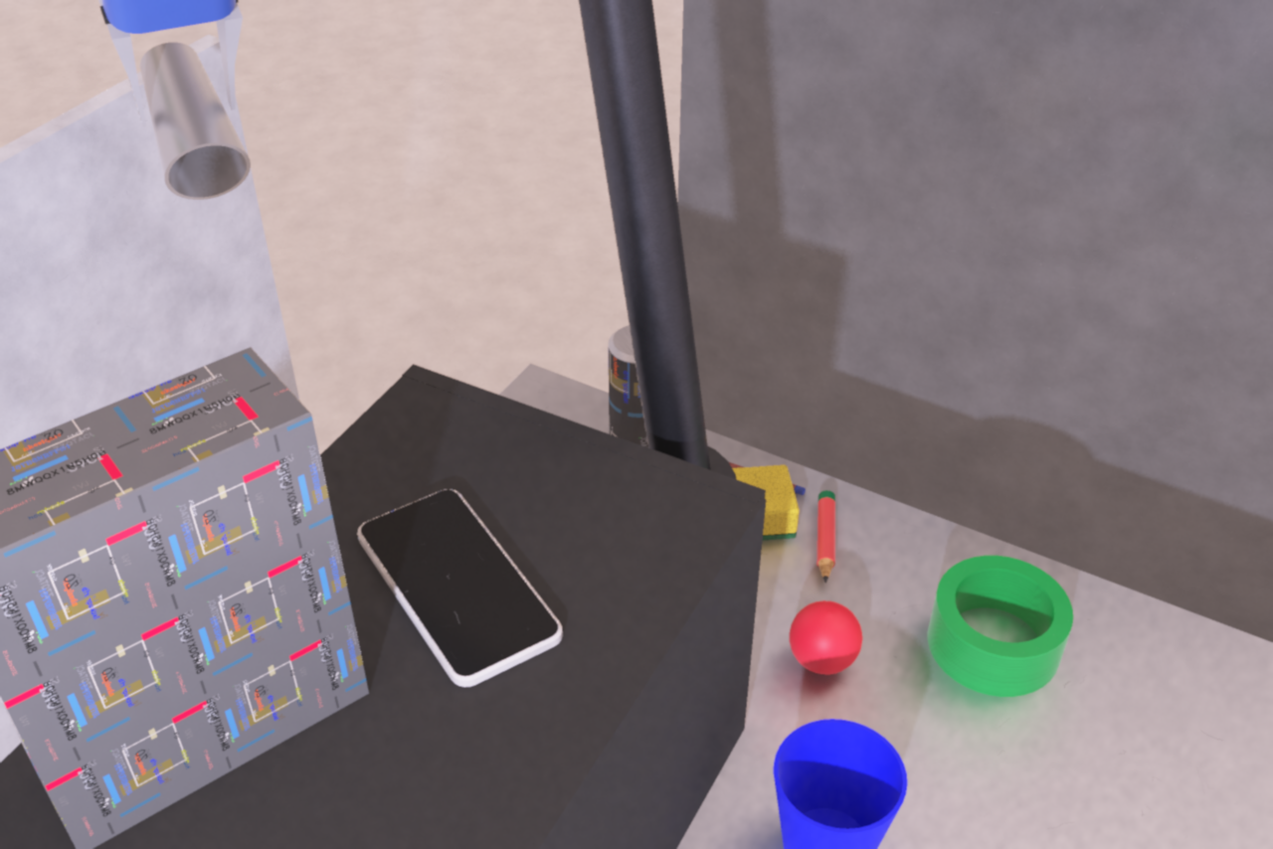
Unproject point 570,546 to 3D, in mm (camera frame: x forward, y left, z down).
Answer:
(830, 41, 75)

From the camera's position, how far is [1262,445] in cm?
136.3

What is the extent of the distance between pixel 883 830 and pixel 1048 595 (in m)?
0.277

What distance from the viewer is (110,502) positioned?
56.7 centimetres

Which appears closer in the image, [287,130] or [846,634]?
[846,634]

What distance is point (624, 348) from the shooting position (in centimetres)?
115.4

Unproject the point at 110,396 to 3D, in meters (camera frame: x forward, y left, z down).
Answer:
(1.349, 0.524, -0.028)

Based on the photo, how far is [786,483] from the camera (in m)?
1.173

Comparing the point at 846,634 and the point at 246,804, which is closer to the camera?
the point at 246,804

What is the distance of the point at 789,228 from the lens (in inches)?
59.26

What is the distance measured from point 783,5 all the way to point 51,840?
1018mm

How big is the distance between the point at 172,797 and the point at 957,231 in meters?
0.988

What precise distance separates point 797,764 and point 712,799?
8.1 centimetres

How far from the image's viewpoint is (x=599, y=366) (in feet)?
8.172

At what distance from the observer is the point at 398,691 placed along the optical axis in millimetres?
747

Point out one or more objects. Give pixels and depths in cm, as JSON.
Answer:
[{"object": "cup", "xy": [191, 125], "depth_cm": 103.1}]

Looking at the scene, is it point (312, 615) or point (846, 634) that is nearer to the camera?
point (312, 615)

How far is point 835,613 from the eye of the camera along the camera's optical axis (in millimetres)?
1034
